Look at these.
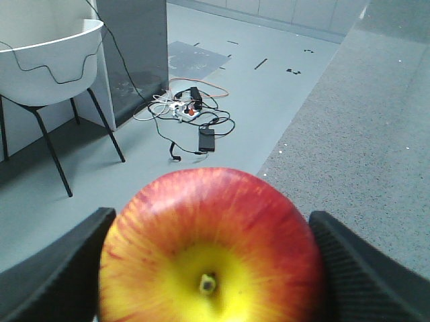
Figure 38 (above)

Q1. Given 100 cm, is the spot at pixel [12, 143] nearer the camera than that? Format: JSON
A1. {"result": false}

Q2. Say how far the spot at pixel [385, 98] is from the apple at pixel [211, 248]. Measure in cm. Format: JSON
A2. {"result_cm": 101.6}

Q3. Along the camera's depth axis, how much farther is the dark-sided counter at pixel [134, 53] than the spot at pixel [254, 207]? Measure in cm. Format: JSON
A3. {"result_cm": 199.6}

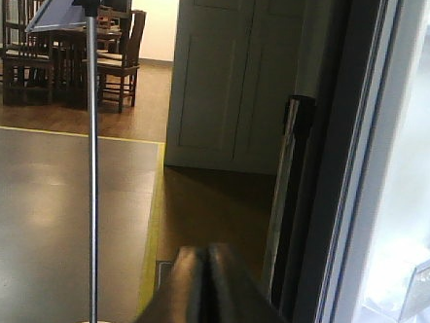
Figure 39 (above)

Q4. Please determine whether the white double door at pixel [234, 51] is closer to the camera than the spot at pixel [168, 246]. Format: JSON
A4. {"result": false}

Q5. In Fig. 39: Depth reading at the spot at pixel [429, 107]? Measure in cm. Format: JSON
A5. {"result_cm": 68.4}

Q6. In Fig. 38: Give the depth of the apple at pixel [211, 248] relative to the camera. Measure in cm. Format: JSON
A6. {"result_cm": 9.6}

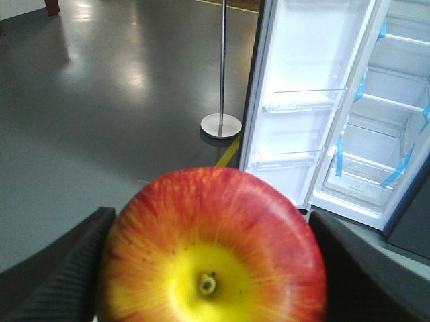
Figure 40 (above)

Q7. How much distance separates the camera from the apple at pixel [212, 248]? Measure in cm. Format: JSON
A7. {"result_cm": 9.1}

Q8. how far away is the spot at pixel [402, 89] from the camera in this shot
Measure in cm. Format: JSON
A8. {"result_cm": 162.7}

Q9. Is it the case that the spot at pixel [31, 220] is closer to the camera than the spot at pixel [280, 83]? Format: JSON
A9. {"result": false}

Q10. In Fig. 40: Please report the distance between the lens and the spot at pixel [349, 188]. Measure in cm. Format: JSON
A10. {"result_cm": 159.0}

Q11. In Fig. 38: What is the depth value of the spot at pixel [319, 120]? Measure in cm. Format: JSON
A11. {"result_cm": 85.7}

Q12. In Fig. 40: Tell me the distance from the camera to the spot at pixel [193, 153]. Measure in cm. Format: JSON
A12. {"result_cm": 199.7}

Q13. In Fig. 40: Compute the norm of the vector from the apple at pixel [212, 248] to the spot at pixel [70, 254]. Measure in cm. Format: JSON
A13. {"result_cm": 3.6}

